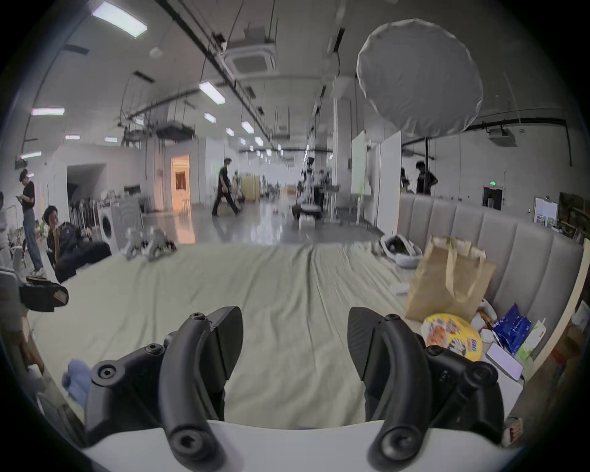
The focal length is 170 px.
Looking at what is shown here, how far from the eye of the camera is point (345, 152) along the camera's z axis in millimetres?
5421

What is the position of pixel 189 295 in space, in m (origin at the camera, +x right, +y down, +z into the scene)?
(-0.379, 0.210, 0.533)

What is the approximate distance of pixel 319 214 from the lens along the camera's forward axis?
4.138m

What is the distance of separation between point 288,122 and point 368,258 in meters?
7.760

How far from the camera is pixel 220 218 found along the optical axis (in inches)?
186.50

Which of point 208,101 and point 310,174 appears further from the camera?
point 208,101

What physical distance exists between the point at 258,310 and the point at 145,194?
26.427 feet

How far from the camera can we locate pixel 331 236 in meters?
3.109

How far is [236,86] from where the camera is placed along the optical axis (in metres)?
3.755

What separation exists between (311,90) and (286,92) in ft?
3.234

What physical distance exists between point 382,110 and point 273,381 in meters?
1.465

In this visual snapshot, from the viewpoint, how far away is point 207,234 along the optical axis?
3.302 m

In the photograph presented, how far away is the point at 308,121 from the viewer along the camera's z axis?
6.558 metres

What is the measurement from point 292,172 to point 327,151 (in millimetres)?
1693

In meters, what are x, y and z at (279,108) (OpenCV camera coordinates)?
(-0.652, -5.468, 6.165)

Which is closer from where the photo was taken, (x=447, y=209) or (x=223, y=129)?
(x=447, y=209)

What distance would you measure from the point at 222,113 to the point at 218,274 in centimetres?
786.4

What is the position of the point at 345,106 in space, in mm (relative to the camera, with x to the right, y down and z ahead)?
(1803, -4656, 4964)

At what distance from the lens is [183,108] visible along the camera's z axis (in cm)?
476.5

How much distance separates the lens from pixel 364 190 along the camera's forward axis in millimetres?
3643

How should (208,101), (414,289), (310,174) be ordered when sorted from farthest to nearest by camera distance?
(208,101)
(310,174)
(414,289)

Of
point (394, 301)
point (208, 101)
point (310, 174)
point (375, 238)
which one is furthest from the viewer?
point (208, 101)
